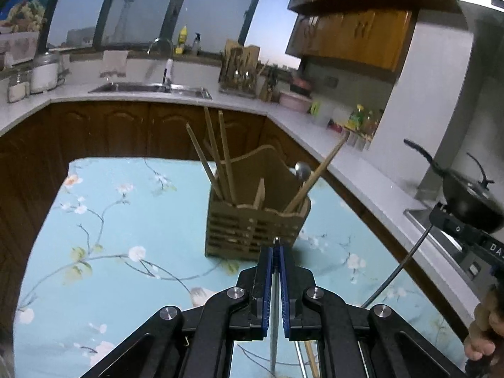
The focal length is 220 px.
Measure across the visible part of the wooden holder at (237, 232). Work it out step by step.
Real size ≈ 19.3 cm
Opposite edges: (254, 260), (264, 145)
Size in the image = √((264 − 254)² + (260 − 145)²) = 115 px
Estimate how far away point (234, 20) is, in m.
1.425
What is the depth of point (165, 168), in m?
0.531
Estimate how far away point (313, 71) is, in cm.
177.2
